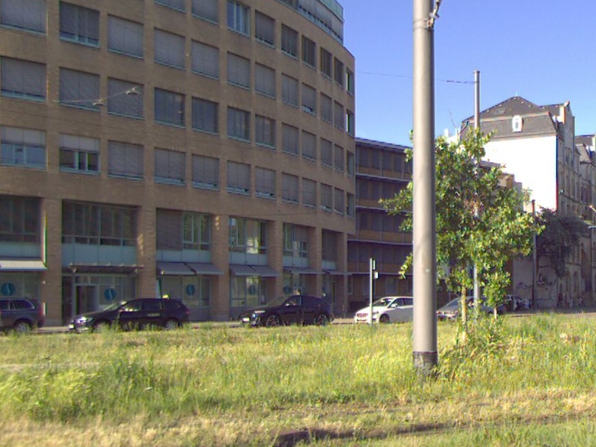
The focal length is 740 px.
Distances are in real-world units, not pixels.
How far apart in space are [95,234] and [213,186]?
8.32 metres

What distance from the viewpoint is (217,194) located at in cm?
5051

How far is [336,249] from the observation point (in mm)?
64044

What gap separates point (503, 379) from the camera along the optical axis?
1050cm

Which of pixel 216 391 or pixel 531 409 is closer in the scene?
pixel 531 409

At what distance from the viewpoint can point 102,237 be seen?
50.5 metres

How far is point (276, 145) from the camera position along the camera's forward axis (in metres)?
55.5

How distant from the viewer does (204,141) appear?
1971 inches

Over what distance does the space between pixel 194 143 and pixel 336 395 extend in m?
40.9

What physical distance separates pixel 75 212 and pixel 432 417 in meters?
45.2

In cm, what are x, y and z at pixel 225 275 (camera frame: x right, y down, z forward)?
(-467, 339, 5056)

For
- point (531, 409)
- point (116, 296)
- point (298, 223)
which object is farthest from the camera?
point (298, 223)

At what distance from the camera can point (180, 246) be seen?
49025 millimetres

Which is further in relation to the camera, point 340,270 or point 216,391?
point 340,270

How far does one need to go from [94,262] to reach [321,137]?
75.5 ft

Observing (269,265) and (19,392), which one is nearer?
(19,392)

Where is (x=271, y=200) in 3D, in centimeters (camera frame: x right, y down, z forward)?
(-173, -156, 5456)

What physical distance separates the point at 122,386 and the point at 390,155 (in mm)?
68888

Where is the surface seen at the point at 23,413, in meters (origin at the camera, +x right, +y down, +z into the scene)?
(-2.94, 2.01, 8.54)

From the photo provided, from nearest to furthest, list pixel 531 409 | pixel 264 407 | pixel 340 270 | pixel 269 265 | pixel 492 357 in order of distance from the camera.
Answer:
pixel 531 409
pixel 264 407
pixel 492 357
pixel 269 265
pixel 340 270

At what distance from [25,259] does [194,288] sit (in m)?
10.9

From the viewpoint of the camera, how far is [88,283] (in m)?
46.0

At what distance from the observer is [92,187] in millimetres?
44763
